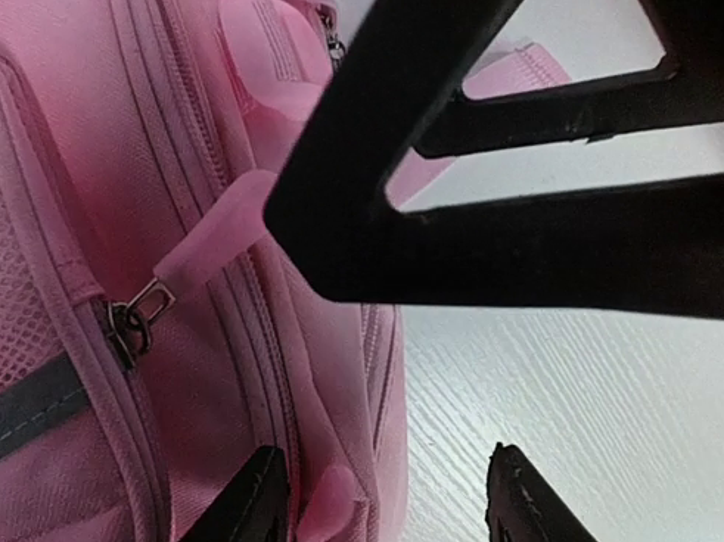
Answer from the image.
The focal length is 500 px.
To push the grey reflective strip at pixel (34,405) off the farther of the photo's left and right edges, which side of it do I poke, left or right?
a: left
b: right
a
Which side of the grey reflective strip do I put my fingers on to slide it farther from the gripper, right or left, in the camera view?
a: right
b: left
a
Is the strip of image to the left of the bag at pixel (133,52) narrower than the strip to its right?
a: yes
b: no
a
